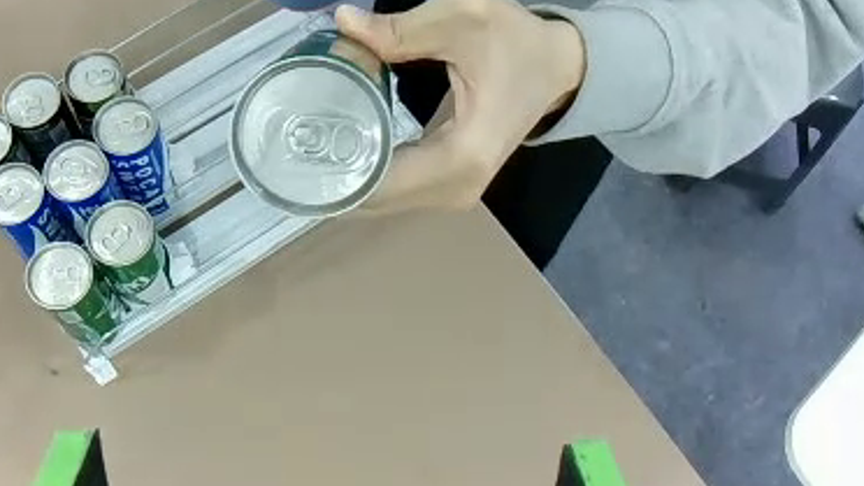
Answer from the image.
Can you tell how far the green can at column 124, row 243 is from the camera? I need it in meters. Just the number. 0.602
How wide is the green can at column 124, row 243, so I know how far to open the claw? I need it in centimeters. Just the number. 4.8
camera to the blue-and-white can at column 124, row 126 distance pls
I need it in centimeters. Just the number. 63.6
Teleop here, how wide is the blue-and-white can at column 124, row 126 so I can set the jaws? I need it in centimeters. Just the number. 4.6
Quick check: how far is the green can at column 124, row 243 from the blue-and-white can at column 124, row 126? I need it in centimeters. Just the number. 9.6
